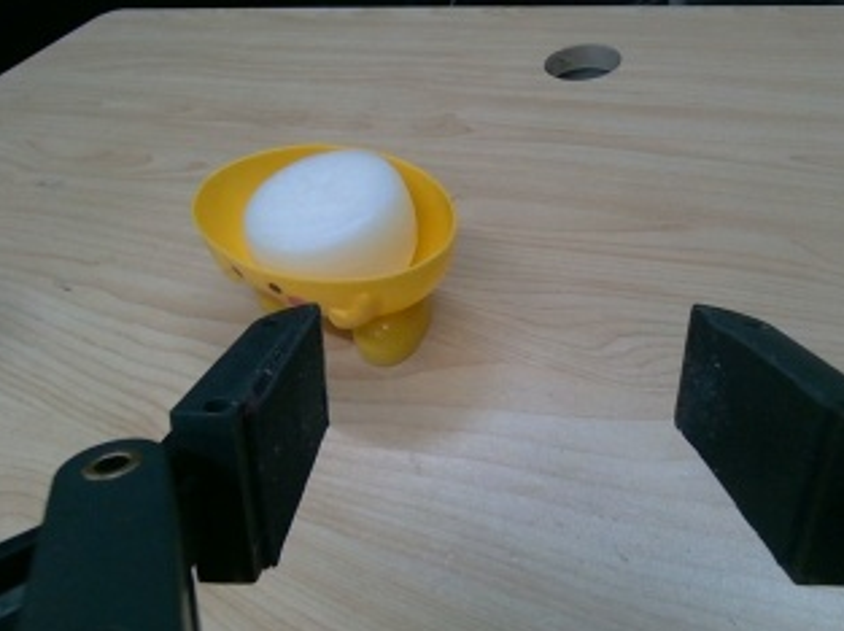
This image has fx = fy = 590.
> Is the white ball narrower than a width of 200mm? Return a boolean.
true
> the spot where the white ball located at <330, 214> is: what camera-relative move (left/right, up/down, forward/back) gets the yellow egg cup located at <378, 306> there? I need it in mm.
left by 19; up by 34; forward by 5
